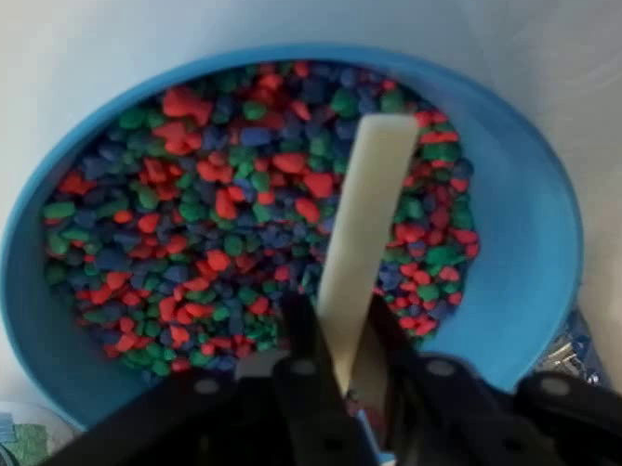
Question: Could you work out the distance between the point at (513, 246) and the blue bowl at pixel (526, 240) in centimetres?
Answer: 0.7 cm

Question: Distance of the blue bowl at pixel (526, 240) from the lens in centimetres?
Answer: 22.8 cm

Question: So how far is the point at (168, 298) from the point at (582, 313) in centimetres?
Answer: 19.0 cm

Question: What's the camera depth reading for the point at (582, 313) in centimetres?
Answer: 32.3 cm

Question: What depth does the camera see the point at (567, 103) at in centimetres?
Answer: 25.8 cm

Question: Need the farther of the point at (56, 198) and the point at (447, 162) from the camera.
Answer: The point at (447, 162)

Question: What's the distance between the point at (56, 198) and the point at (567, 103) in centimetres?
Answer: 17.8 cm

